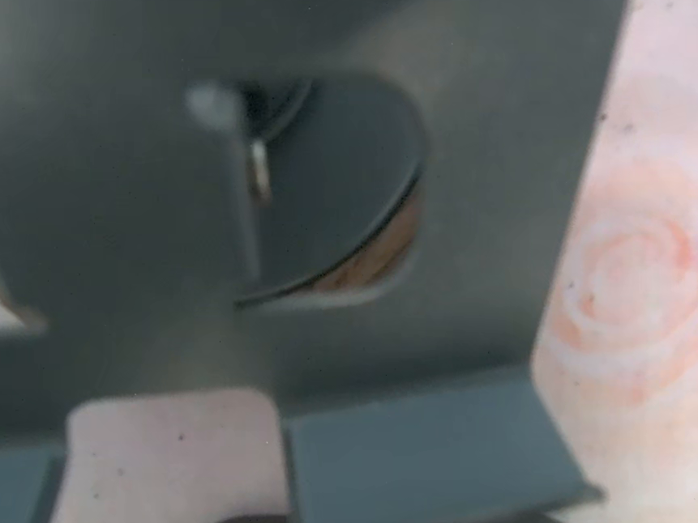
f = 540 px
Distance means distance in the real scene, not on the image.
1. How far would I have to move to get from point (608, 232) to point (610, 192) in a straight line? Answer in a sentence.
distance from point (608, 232) to point (610, 192) is roughly 6 millimeters
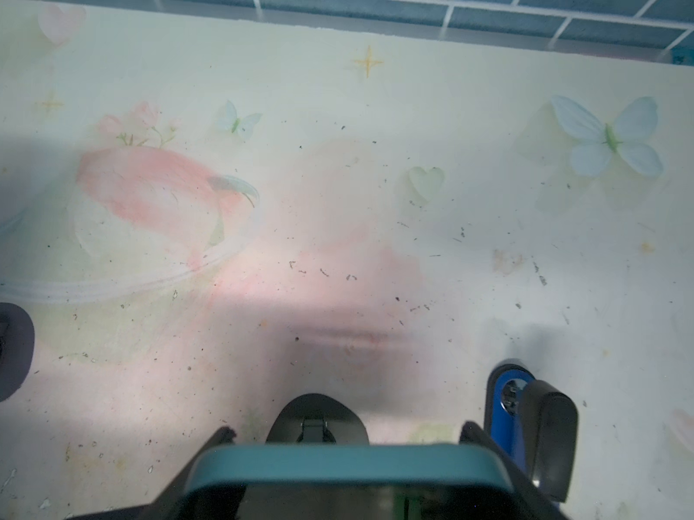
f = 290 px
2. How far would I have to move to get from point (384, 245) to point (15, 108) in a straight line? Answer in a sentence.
distance from point (384, 245) to point (15, 108) is roughly 398 millimeters
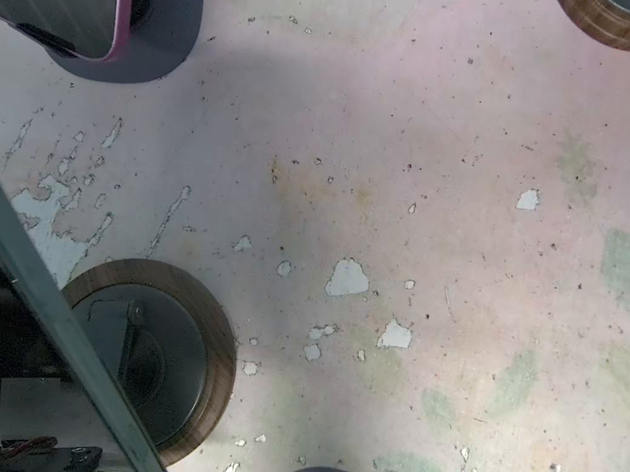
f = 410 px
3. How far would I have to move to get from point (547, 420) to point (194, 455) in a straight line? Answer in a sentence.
distance from point (547, 420) to point (194, 455) is roughly 174 millimeters
